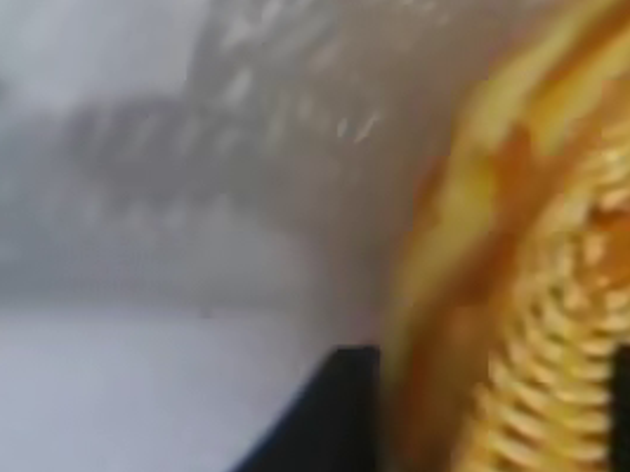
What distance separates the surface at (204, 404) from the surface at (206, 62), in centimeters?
~5 centimeters
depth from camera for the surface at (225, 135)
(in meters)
~0.17 meters
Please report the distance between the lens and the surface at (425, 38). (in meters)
~0.18 meters
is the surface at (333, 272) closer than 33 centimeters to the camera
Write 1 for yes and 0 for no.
1
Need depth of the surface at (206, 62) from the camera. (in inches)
~7 inches
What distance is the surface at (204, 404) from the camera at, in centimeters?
~19 centimeters
